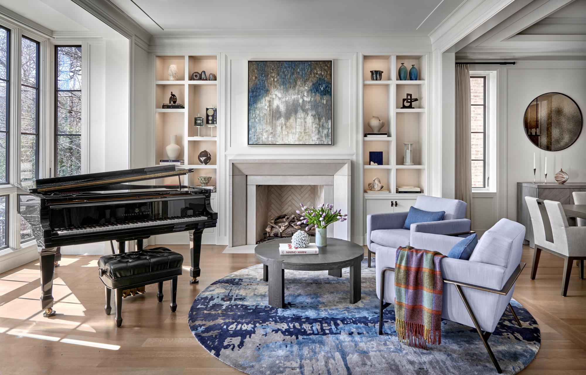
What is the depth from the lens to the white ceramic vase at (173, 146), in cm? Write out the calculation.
Edges: (176, 135), (168, 157)
Real size across the line of sight ~ 34.7 cm
Size in pixels = sqrt((176 - 168)**2 + (157 - 135)**2) = 23 px
Focal length ~ 340 px
Depth = focal length * real size / size in pixels = 340 * 34.7 / 23 = 513.0 cm
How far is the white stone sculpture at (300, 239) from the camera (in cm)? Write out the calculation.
Edges: (291, 240), (309, 240)
Real size across the line of sight ~ 17.1 cm
Size in pixels = 309 - 291 = 18 px
Depth = focal length * real size / size in pixels = 340 * 17.1 / 18 = 323.0 cm
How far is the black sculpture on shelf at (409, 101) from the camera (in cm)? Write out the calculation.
Edges: (402, 100), (418, 100)
Real size across the line of sight ~ 25.2 cm
Size in pixels = 418 - 402 = 16 px
Depth = focal length * real size / size in pixels = 340 * 25.2 / 16 = 535.5 cm
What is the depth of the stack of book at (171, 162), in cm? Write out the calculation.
Edges: (159, 162), (184, 162)
Real size across the line of sight ~ 37.5 cm
Size in pixels = 184 - 159 = 25 px
Depth = focal length * real size / size in pixels = 340 * 37.5 / 25 = 510.0 cm
